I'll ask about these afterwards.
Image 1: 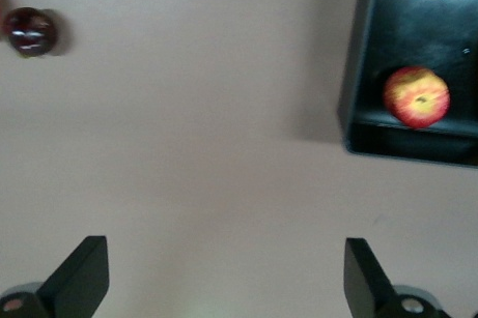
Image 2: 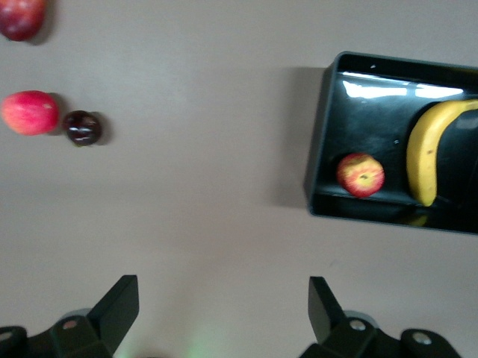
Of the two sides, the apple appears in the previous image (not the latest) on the right.
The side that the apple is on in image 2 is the right.
